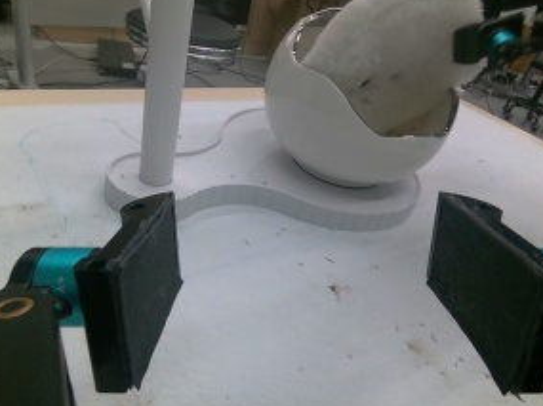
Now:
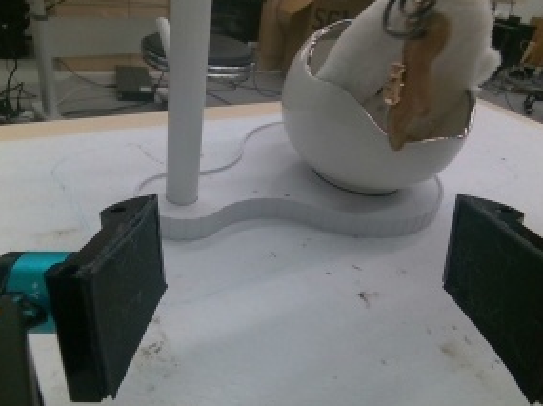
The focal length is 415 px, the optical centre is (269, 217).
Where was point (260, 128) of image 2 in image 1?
[241, 113]
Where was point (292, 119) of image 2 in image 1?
[274, 105]
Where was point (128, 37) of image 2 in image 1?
[112, 9]
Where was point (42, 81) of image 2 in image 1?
[19, 48]
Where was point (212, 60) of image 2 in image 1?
[198, 40]
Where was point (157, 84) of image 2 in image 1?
[140, 62]
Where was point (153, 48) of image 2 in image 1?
[137, 23]
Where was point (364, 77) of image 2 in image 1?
[350, 67]
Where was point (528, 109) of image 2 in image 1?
[507, 114]
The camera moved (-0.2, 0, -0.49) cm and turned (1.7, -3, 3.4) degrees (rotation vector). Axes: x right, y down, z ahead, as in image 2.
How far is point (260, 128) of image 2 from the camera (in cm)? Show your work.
Match in image 1: (241, 113)
Lens distortion: small
Corrected for the turn = (241, 113) rotated by (-1.7, 3, -3.4) degrees = (257, 127)
Parallax in x = 257 - 260 = -3 px, too small to triangulate
Depth by eye: about 38.5 cm
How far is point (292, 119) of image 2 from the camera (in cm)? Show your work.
Match in image 1: (274, 105)
Lens distortion: small
Corrected for the turn = (274, 105) rotated by (-1.7, 3, -3.4) degrees = (289, 117)
Parallax in x = 289 - 292 = -3 px, too small to triangulate
Depth by eye: about 28.7 cm
